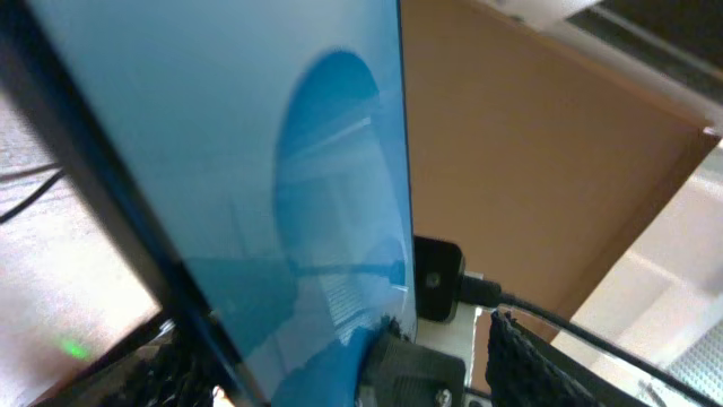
**Tell me the distance between the camera and the surface at (576, 78).
[1] 0.802 m
[2] 1.232 m**
[1]

**what depth is the surface at (673, 288) at
[1] 7.212 m
[2] 1.357 m
[3] 4.133 m
[4] 2.369 m**
[4]

**Which is further into the scene, the surface at (453, 53) or the surface at (700, 198)?
[1] the surface at (453, 53)
[2] the surface at (700, 198)**
[2]

